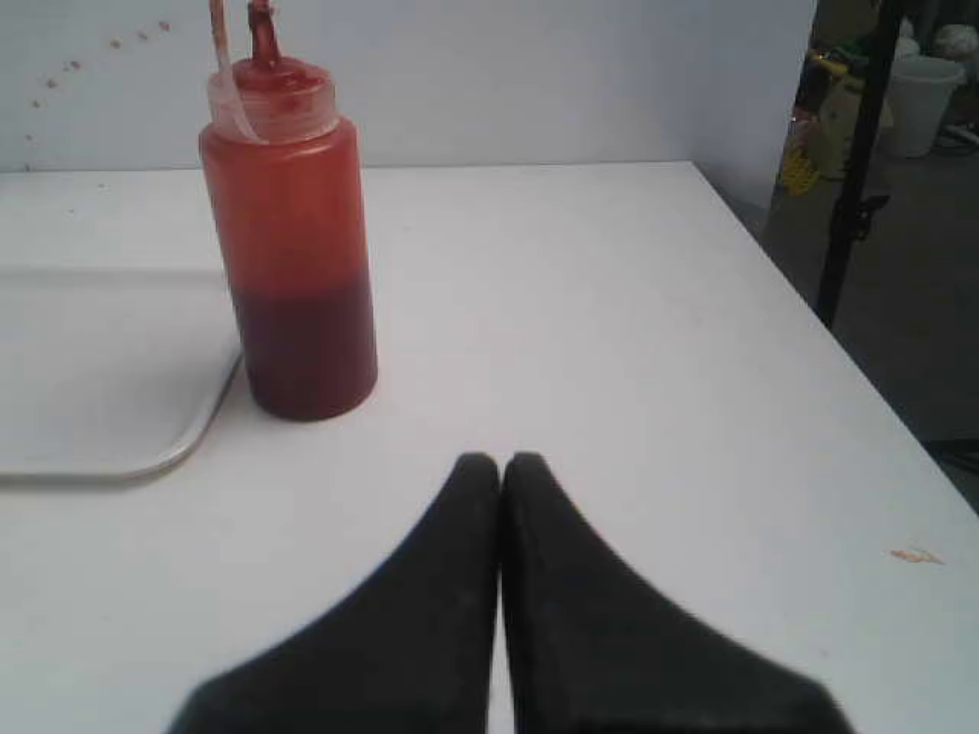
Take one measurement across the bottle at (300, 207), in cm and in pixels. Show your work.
Real size ≈ 6.8 cm
Endpoints: (212, 215), (363, 202)
Apparent size = √((363 - 212)² + (215 - 202)²) = 152 px
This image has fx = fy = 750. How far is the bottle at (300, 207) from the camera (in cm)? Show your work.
Depth = focal length × real size / apparent size = 750 × 6.8 / 152 = 33.6 cm
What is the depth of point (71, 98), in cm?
64.7
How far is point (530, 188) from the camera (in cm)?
66.6
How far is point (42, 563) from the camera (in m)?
0.316
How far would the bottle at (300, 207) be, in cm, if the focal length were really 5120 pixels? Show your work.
Depth = focal length × real size / apparent size = 5120 × 6.8 / 152 = 229.1 cm
